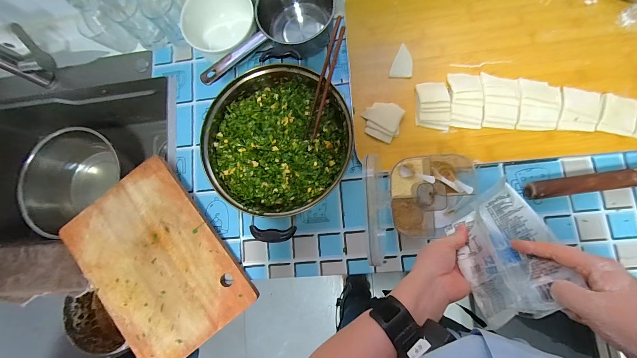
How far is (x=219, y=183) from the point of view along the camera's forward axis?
0.48 meters

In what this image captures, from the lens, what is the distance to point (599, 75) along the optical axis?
477 mm

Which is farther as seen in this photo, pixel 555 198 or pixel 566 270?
pixel 555 198

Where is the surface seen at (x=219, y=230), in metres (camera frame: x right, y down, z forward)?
(-0.199, 0.103, 0.536)

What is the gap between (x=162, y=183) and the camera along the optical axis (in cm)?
53.2

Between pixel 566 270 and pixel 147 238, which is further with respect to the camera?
pixel 147 238

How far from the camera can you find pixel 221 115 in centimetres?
50.4

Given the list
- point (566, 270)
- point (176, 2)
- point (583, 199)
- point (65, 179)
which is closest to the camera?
point (566, 270)

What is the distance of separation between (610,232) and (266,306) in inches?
44.32

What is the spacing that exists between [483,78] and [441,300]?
0.40 m

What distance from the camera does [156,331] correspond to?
49.3 cm

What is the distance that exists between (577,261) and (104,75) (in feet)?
3.09

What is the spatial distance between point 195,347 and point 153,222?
9.66 inches

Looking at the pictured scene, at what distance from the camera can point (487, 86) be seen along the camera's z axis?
19.25 inches

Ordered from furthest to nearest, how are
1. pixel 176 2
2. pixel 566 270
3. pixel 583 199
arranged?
pixel 176 2, pixel 583 199, pixel 566 270

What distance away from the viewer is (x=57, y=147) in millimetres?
719

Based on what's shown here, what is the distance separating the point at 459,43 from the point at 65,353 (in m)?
1.55

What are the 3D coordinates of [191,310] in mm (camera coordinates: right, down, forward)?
(-238, 245, 501)

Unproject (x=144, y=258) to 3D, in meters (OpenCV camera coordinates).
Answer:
(-0.335, 0.152, 0.515)

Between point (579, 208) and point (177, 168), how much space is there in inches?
29.83

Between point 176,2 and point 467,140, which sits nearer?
point 467,140

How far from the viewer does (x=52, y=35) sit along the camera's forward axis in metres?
0.62

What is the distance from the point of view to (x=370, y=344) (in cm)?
28.5
